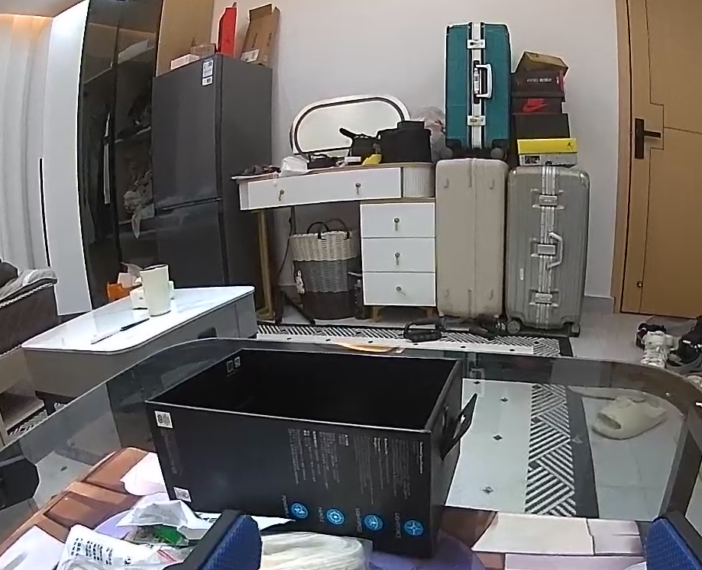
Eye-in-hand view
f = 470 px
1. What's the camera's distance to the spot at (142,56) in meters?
~2.47 meters
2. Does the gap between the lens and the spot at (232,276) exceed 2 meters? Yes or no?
yes
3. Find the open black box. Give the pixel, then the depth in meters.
(310,445), 0.22 meters
